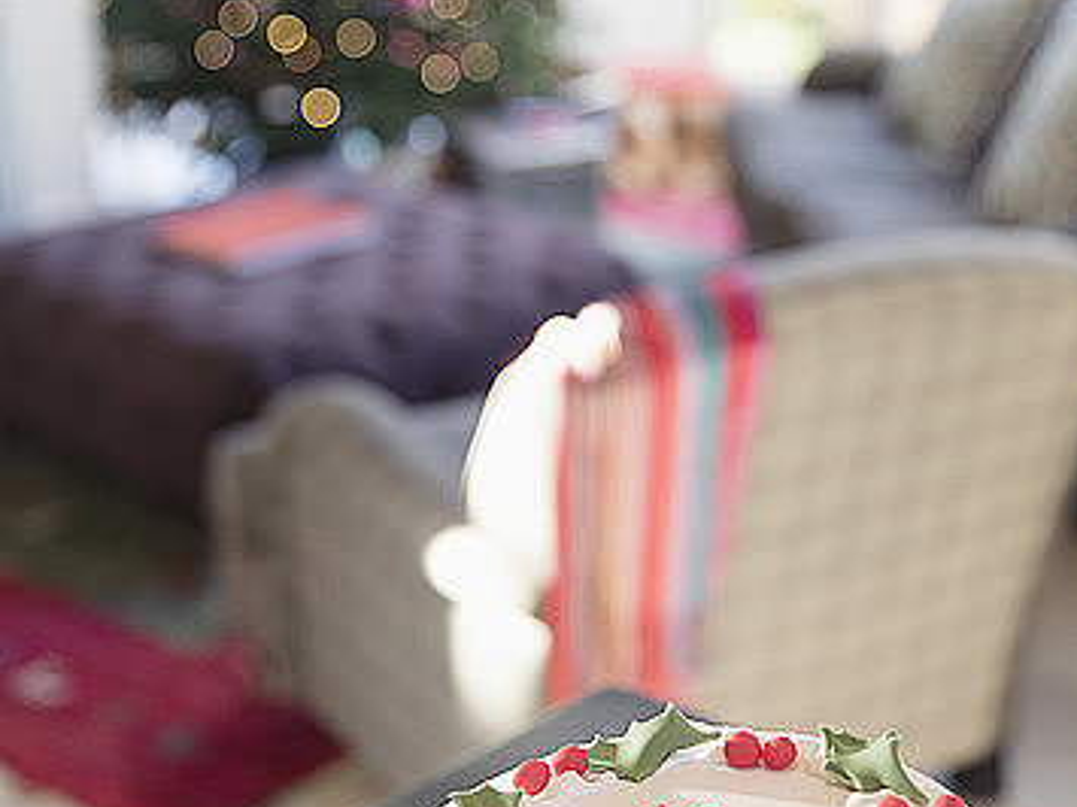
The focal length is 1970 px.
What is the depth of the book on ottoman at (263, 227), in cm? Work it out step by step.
Opposite edges: (161, 244), (368, 207)
Real size ≈ 38.4 cm
Size in the image = sqrt((368 - 161)^2 + (244 - 207)^2) = 210 px
Distance from the camera = focal length * real size / size in the image = 1970 * 38.4 / 210 = 360.2 cm
